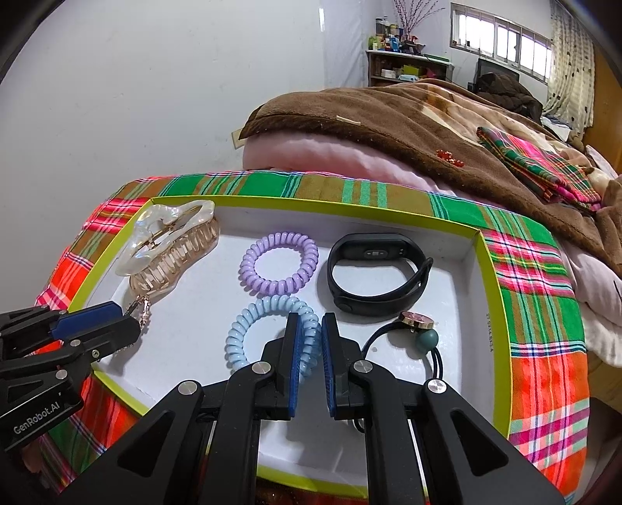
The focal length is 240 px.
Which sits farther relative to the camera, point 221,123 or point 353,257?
point 221,123

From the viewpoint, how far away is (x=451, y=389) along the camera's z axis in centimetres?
6.1

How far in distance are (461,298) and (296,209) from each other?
0.421ft

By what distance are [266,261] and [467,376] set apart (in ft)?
0.49

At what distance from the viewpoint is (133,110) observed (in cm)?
54.0

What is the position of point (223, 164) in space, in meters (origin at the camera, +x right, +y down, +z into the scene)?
(-0.404, -0.458, 1.015)

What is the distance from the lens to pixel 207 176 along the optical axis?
0.26 m

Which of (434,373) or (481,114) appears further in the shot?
(481,114)

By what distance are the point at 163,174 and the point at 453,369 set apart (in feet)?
3.40

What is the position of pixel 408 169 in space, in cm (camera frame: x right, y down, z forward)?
(14.0, -12.9, 30.1)

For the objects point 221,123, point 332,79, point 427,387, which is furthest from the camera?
point 332,79

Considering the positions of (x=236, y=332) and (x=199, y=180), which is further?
(x=199, y=180)

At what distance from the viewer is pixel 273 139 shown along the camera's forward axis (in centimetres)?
36.7

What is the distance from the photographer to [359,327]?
12.9 centimetres

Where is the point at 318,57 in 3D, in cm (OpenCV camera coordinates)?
(5.9, -128.9, 110.4)

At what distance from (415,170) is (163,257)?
0.32m

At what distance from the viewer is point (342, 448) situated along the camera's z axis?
0.288 ft

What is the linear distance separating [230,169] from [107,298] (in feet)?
3.45

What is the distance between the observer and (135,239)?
142mm

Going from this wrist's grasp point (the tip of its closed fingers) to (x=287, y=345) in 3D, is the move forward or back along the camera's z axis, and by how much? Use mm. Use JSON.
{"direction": "back", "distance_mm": 37}

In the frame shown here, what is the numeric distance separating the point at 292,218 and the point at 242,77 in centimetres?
109.2

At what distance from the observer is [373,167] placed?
31.0cm

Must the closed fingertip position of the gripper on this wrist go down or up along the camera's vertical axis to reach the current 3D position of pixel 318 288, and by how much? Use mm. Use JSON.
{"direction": "up", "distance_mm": 20}

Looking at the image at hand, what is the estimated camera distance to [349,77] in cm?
144.0

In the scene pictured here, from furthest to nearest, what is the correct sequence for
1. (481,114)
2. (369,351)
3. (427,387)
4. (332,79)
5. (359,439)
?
(332,79) > (481,114) > (369,351) > (359,439) > (427,387)

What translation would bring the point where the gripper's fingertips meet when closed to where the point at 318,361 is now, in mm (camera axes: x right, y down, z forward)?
(4, 17, -10)

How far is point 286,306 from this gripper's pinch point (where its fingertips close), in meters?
0.02
